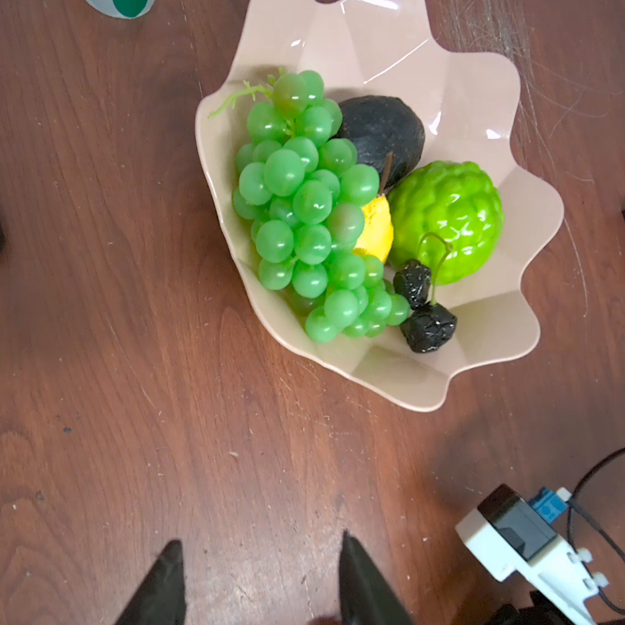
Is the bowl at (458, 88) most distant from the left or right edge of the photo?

left

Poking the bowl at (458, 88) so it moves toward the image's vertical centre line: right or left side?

right

